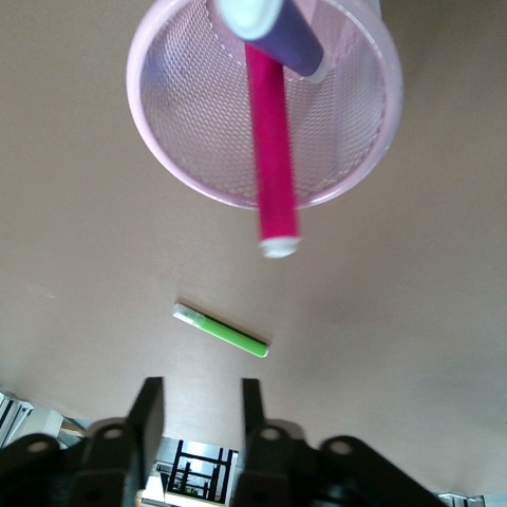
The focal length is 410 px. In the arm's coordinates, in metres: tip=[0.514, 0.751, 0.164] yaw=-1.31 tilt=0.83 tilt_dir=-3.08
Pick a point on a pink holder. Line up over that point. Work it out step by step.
Pink holder: pixel (175, 157)
Going straight down, the gripper lands at: (265, 146)
Offset right in the image ≈ -0.026 m
Offset up in the image ≈ 0.062 m (as if seen from straight overhead; perspective puts the point's pixel below the landing spot)
Image right, in the arm's axes = (cos(yaw), sin(yaw)) = (cos(-1.31), sin(-1.31)) = (0.258, -0.966)
Image up, in the arm's axes = (-sin(yaw), cos(yaw)) = (0.966, 0.258)
Move = offset right × image right + offset up × image up = -0.026 × (0.258, -0.966) + 0.062 × (0.966, 0.258) = (0.053, 0.041) m
Goal = tip + move = (0.514, 0.751) + (0.053, 0.041) = (0.567, 0.792) m
Distance to move = √(0.053² + 0.041²) = 0.067 m
Lined up before moving (within 0.02 m)? 0.067 ≥ 0.02, so no
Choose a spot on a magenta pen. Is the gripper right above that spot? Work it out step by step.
Magenta pen: pixel (271, 157)
Going straight down, the gripper lands at: (265, 146)
Offset right in the image ≈ 0.012 m
Offset up in the image ≈ 0.069 m (as if seen from straight overhead; perspective puts the point's pixel below the landing spot)
Image right, in the arm's axes = (cos(yaw), sin(yaw)) = (cos(-1.31), sin(-1.31)) = (0.258, -0.966)
Image up, in the arm's axes = (-sin(yaw), cos(yaw)) = (0.966, 0.258)
Move = offset right × image right + offset up × image up = 0.012 × (0.258, -0.966) + 0.069 × (0.966, 0.258) = (0.070, 0.006) m
Goal = tip + move = (0.514, 0.751) + (0.070, 0.006) = (0.584, 0.757) m
Distance to move = √(0.070² + 0.006²) = 0.070 m
Lined up (within 0.02 m)? 0.070 ≥ 0.02, so no
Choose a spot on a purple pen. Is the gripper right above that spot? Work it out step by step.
Purple pen: pixel (290, 37)
Going straight down, the gripper lands at: (265, 146)
Offset right in the image ≈ 0.014 m
Offset up in the image ≈ 0.115 m
Image right, in the arm's axes = (cos(yaw), sin(yaw)) = (cos(-1.31), sin(-1.31)) = (0.258, -0.966)
Image up, in the arm's axes = (-sin(yaw), cos(yaw)) = (0.966, 0.258)
Move = offset right × image right + offset up × image up = 0.014 × (0.258, -0.966) + 0.115 × (0.966, 0.258) = (0.115, 0.016) m
Goal = tip + move = (0.514, 0.751) + (0.115, 0.016) = (0.629, 0.767) m
Distance to move = √(0.115² + 0.016²) = 0.116 m
Lined up (within 0.02 m)? 0.116 ≥ 0.02, so no
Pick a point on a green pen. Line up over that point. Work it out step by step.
Green pen: pixel (220, 330)
Going straight down, the gripper lands at: (265, 146)
Offset right in the image ≈ -0.035 m
Offset up in the image ≈ -0.260 m
Image right, in the arm's axes = (cos(yaw), sin(yaw)) = (cos(-1.31), sin(-1.31)) = (0.258, -0.966)
Image up, in the arm's axes = (-sin(yaw), cos(yaw)) = (0.966, 0.258)
Move = offset right × image right + offset up × image up = -0.035 × (0.258, -0.966) + (-0.260) × (0.966, 0.258) = (-0.260, -0.033) m
Goal = tip + move = (0.514, 0.751) + (-0.260, -0.033) = (0.254, 0.718) m
Distance to move = √((-0.260)² + (-0.033)²) = 0.262 m
Lined up before moving (within 0.02 m)? 0.262 ≥ 0.02, so no
